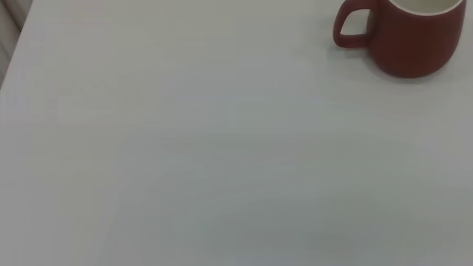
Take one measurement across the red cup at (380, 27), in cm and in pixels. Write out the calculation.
Actual size ≈ 12.1 cm
Endpoints: (333, 27), (461, 27)
Apparent size = 461 - 333 = 128 px
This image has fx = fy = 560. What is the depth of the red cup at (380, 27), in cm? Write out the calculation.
Depth = focal length * actual size / apparent size = 560 * 12.1 / 128 = 52.9 cm
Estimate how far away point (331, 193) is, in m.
0.528
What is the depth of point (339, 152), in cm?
54.7
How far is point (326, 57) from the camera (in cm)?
59.7
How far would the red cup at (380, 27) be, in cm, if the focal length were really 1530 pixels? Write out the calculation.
Depth = focal length * actual size / apparent size = 1530 * 12.1 / 128 = 144.6 cm
